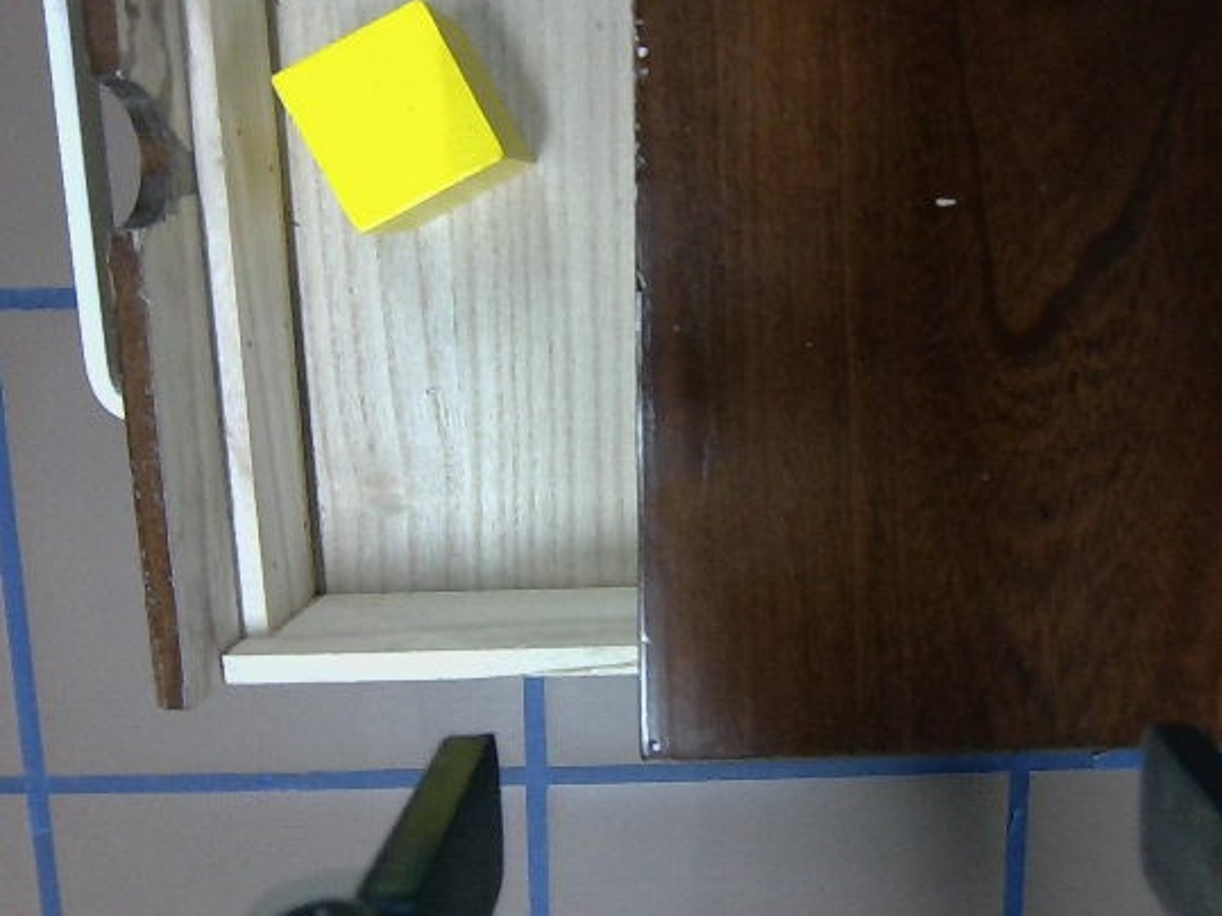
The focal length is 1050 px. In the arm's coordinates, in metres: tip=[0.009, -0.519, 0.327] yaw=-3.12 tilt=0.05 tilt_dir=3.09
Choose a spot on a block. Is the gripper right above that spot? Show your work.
Block: at (400, 116)
Going straight down, the gripper lands at: (759, 538)
Error right in the picture ≈ -0.099 m
Error up in the picture ≈ 0.116 m
Picture right, in the arm's axes = (cos(yaw), sin(yaw)) = (cos(-3.12), sin(-3.12)) = (-1.000, -0.022)
Picture up, in the arm's axes = (-sin(yaw), cos(yaw)) = (0.022, -1.000)
Move = error right × picture right + error up × picture up = -0.099 × (-1.000, -0.022) + 0.116 × (0.022, -1.000) = (0.102, -0.114) m
Target = tip + move = (0.009, -0.519) + (0.102, -0.114) = (0.111, -0.633) m
Distance to move = √(0.102² + (-0.114)²) = 0.153 m
Lined up (within 0.02 m)? 0.153 ≥ 0.02, so no
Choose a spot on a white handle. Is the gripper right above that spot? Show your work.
White handle: at (78, 100)
Going straight down, the gripper lands at: (759, 538)
Error right in the picture ≈ -0.199 m
Error up in the picture ≈ 0.125 m
Picture right, in the arm's axes = (cos(yaw), sin(yaw)) = (cos(-3.12), sin(-3.12)) = (-1.000, -0.022)
Picture up, in the arm's axes = (-sin(yaw), cos(yaw)) = (0.022, -1.000)
Move = error right × picture right + error up × picture up = -0.199 × (-1.000, -0.022) + 0.125 × (0.022, -1.000) = (0.202, -0.121) m
Target = tip + move = (0.009, -0.519) + (0.202, -0.121) = (0.211, -0.640) m
Distance to move = √(0.202² + (-0.121)²) = 0.235 m
Lined up (within 0.02 m)? 0.235 ≥ 0.02, so no
